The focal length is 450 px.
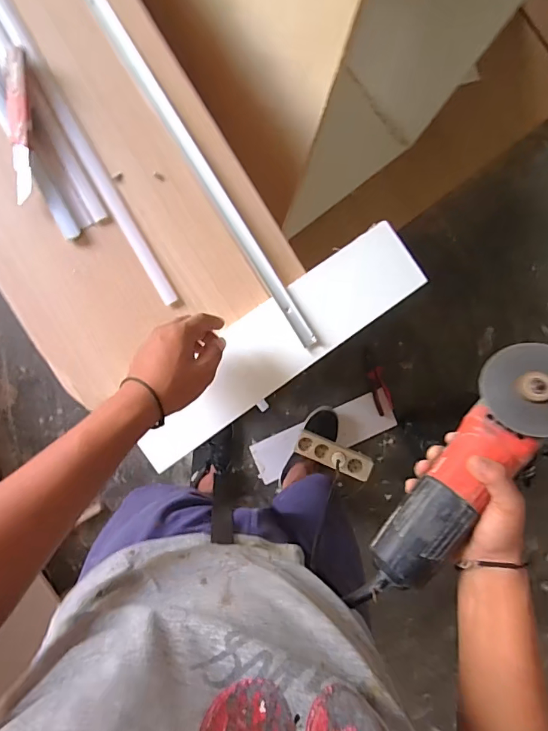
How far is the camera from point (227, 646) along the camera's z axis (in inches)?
10.25

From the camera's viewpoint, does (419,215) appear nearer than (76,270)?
No

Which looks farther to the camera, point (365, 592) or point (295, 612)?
point (365, 592)

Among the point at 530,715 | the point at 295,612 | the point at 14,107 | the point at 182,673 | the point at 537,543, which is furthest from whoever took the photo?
the point at 537,543

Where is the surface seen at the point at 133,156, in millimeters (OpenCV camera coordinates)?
(-173, -257, 549)

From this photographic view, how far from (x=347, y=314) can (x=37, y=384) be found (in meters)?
1.04

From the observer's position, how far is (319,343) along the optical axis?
53.8 centimetres

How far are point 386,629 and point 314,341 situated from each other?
3.851 ft

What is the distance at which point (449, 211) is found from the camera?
1.39 meters

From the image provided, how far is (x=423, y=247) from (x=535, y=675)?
1257mm

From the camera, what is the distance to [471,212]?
138.2cm

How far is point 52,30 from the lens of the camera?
55.1 centimetres

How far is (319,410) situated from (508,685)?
3.070 ft

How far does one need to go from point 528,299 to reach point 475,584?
1.26 m

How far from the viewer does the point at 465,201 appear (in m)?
1.37

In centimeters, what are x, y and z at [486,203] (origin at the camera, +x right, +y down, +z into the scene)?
(65.2, -49.6, 136.9)

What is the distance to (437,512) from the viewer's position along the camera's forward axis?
409 millimetres

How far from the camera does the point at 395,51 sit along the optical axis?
118.4cm

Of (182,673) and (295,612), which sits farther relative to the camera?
(295,612)

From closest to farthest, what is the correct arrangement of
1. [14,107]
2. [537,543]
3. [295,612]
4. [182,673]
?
[182,673]
[295,612]
[14,107]
[537,543]

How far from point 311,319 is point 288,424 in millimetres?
778

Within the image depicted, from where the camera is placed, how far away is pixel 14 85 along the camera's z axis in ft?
1.72

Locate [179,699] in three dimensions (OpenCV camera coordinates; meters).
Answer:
(-0.046, 0.164, 0.219)
